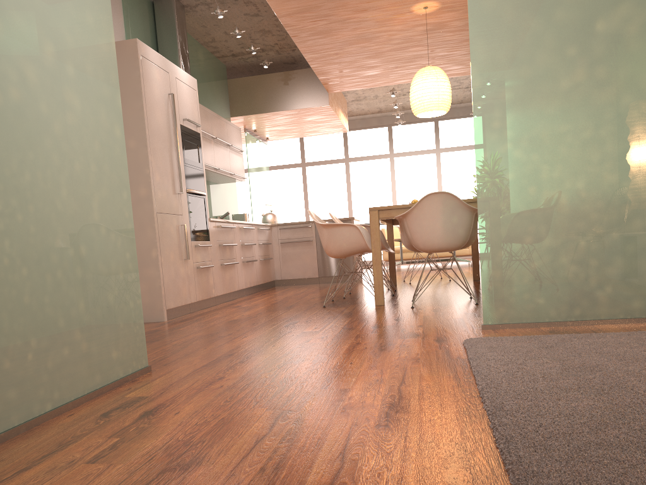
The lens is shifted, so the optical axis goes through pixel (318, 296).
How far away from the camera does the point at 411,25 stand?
234 inches

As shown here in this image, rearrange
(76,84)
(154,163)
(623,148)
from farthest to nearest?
1. (154,163)
2. (623,148)
3. (76,84)

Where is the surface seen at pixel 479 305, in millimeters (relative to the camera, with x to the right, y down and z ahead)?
(1197, 65, 4163)

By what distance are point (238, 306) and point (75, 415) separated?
139 inches

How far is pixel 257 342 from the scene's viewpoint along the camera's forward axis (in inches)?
127

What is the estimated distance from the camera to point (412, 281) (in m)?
7.08

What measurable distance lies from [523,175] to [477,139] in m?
0.32

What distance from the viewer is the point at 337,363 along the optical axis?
2.48 metres

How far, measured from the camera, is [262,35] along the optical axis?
7.35 metres

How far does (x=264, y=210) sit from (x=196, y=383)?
825 cm

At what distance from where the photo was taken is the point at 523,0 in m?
2.87

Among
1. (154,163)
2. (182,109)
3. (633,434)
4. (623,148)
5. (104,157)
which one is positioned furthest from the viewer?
(182,109)

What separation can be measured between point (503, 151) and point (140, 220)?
294 centimetres

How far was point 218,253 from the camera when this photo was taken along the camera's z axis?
5904 mm

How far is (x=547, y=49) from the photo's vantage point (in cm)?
288

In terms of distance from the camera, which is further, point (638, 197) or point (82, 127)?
point (638, 197)

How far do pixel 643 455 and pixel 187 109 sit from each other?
502 centimetres

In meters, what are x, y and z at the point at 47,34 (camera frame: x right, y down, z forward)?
(-0.99, -0.95, 2.03)

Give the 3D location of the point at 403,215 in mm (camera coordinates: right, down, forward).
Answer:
(651, -623, 4289)

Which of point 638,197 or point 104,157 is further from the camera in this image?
point 638,197

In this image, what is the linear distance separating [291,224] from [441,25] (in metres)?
3.18

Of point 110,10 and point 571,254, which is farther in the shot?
point 571,254

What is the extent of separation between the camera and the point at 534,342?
251cm
